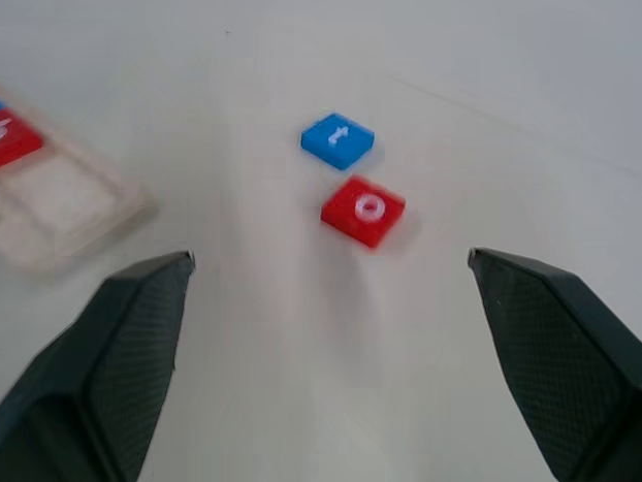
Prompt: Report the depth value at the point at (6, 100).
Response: It's 24.0 centimeters away.

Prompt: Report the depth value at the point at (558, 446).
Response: It's 7.0 centimeters away.

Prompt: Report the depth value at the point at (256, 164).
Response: It's 22.6 centimeters away.

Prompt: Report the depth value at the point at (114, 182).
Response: It's 20.4 centimeters away.

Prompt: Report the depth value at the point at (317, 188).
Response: It's 22.0 centimeters away.

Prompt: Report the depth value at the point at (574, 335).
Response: It's 6.5 centimeters away.

